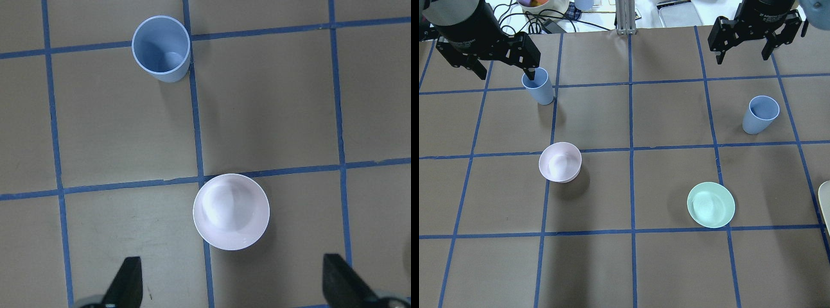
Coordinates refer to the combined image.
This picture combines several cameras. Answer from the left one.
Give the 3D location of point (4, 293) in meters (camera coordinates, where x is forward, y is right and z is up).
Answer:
(0.509, -0.348, -0.238)

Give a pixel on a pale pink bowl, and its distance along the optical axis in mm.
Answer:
(231,210), 503 mm

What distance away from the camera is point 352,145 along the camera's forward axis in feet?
1.650

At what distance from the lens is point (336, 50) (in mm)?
501

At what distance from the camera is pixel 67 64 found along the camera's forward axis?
1.652 feet

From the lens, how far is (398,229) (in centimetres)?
50.5

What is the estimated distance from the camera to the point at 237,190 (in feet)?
1.646

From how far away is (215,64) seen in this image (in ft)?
1.651

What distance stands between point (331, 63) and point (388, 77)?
0.323 ft

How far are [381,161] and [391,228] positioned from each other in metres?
0.116

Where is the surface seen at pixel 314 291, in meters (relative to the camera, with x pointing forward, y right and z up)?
(0.506, 0.182, -0.231)

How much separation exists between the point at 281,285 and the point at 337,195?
0.180 meters

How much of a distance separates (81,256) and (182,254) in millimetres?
171

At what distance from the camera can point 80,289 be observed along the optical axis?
1.668 ft

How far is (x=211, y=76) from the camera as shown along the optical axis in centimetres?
50.3
